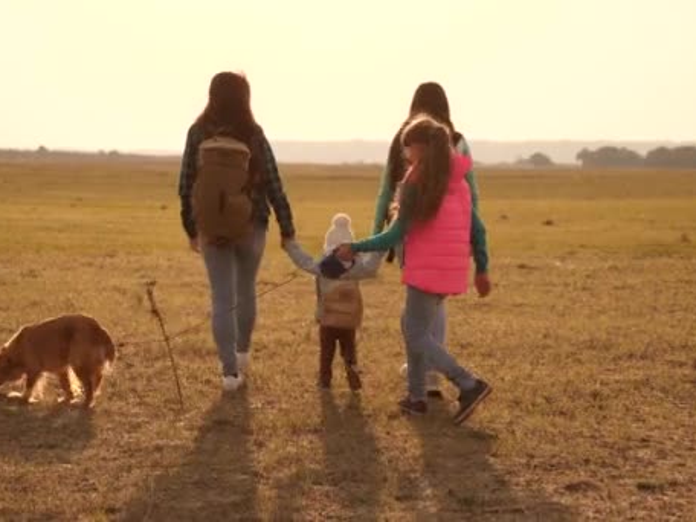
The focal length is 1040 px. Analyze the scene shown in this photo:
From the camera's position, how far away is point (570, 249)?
2486cm

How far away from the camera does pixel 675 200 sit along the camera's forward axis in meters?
56.0

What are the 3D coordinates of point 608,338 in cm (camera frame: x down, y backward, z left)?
(85, -1141, -286)

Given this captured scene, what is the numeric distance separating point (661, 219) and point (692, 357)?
2883 centimetres

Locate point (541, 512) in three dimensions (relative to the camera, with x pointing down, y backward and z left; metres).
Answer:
(1.38, -5.72, -1.06)

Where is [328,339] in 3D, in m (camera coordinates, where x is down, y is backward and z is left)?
(0.64, -8.49, 0.16)

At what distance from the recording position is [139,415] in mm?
7751

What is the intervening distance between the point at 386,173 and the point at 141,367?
312 cm

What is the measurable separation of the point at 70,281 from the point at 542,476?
1138cm

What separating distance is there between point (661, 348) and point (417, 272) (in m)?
4.65

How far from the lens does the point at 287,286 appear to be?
1658 centimetres

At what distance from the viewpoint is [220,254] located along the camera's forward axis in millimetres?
7952

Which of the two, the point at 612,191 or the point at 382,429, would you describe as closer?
the point at 382,429

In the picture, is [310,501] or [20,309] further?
[20,309]

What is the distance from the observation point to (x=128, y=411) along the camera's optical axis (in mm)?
7884

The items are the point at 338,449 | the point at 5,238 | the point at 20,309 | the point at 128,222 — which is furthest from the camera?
the point at 128,222

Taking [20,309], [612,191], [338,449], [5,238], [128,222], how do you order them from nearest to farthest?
1. [338,449]
2. [20,309]
3. [5,238]
4. [128,222]
5. [612,191]

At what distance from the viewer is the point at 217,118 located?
7796 millimetres

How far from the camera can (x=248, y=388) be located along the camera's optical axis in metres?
8.59

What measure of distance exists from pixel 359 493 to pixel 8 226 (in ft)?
85.8

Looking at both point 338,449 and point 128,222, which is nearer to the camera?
point 338,449

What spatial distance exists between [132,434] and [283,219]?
2.06 m

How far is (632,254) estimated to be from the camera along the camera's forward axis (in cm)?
2359
